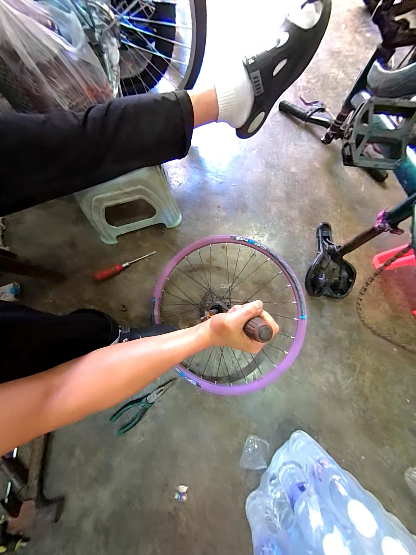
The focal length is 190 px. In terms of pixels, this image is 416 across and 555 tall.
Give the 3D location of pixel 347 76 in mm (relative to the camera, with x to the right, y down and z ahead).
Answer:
(617, -887, 836)

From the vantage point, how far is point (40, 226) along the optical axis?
65.8 cm

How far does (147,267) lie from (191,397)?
0.417 meters

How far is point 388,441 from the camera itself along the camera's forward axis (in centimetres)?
49.5

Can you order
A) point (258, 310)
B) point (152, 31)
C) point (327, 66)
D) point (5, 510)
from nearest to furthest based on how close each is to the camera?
point (258, 310) → point (5, 510) → point (152, 31) → point (327, 66)

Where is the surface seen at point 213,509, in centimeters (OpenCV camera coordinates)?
(1.3, 57.1, 46.4)

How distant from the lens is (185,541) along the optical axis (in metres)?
0.450

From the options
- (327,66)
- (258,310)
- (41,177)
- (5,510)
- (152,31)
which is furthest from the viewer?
(327,66)

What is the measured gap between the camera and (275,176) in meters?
0.723

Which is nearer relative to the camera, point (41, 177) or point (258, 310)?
point (258, 310)

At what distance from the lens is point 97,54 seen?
0.531m

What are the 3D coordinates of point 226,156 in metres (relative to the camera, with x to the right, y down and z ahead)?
(0.073, -0.476, 0.746)

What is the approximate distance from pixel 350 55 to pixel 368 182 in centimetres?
73.4

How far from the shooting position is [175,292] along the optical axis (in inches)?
23.08

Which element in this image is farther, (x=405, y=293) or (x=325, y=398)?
(x=405, y=293)

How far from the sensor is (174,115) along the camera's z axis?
1.453 feet

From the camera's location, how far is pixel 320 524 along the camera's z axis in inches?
12.55

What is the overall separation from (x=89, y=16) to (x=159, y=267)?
2.170 ft

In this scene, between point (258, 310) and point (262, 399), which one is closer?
point (258, 310)

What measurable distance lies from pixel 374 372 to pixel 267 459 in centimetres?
38.3

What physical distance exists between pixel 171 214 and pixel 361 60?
1.162m

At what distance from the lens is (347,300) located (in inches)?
23.38

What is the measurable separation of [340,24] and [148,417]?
193.3 cm
